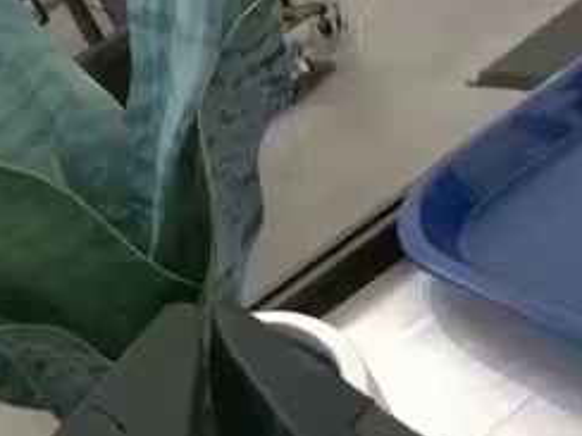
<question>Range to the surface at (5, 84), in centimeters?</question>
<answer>16.0 cm.</answer>
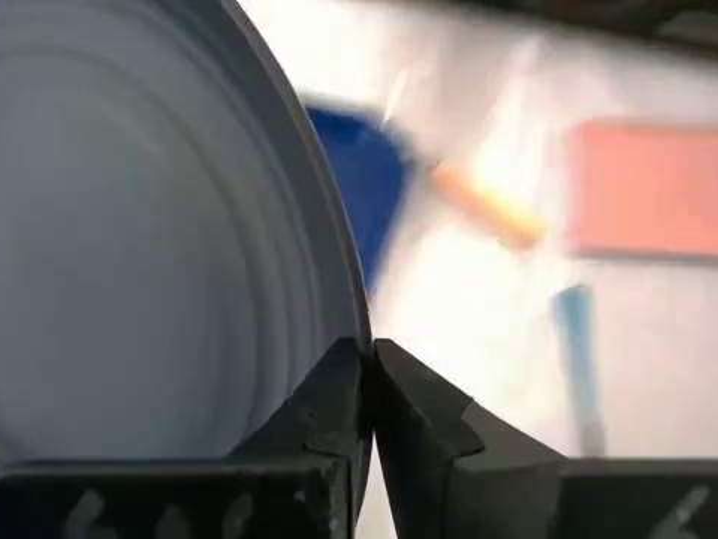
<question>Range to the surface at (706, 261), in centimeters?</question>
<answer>49.4 cm.</answer>
